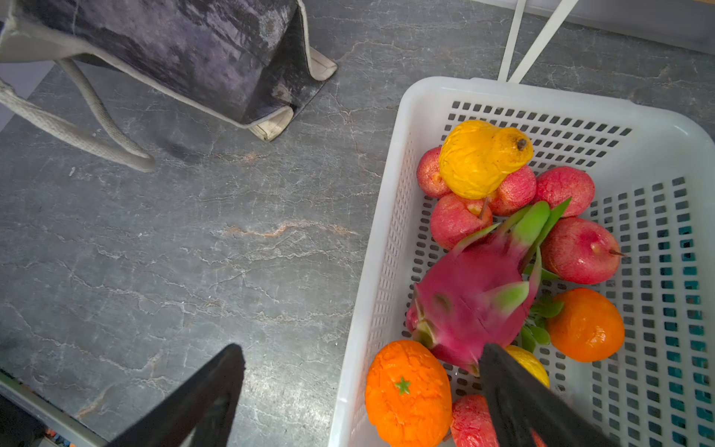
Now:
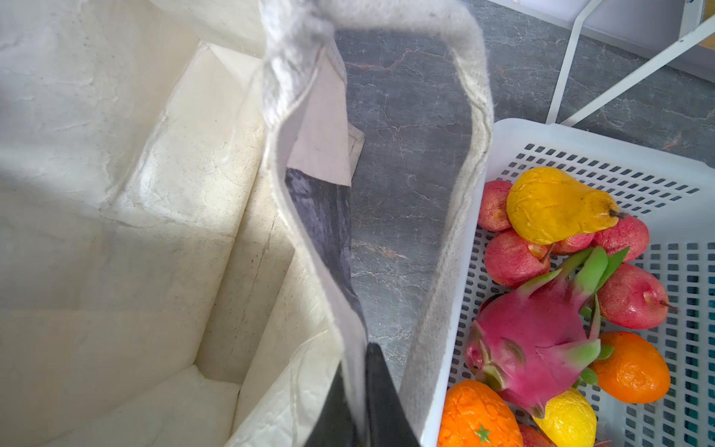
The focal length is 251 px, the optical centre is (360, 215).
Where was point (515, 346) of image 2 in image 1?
[443, 297]
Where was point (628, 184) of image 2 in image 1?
[562, 134]
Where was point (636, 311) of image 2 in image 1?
[584, 262]
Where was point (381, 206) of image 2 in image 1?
[332, 186]
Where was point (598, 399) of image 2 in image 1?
[563, 367]
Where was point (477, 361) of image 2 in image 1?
[415, 322]
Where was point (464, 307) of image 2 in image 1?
[415, 278]
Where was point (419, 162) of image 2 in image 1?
[369, 142]
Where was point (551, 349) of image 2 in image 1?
[478, 297]
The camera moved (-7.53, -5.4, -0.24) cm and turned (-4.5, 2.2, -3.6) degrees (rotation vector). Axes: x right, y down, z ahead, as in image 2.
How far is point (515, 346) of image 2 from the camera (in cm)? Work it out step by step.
In image 1: (443, 297)
Lens distortion: small, but non-square pixels can throw off triangulation
Estimated depth ≈ 21.2 cm
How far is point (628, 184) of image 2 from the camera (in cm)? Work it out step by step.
In image 1: (562, 134)
Lens distortion: small
Without the rotation = (562, 134) rotated by (4.5, -2.2, 3.6) degrees = (557, 127)
Disparity in x = 557 - 628 = -71 px
Pixels from centre = 557 - 360 = 197 px
Depth = (focal length · move right - pixels from centre · move ahead) / disparity = (251 · (-7.53) - 197 · (-0.24)) / (-71) = (-1890.03 - (-47.28)) / (-71) = -1842.75 / (-71) = 26.0 cm
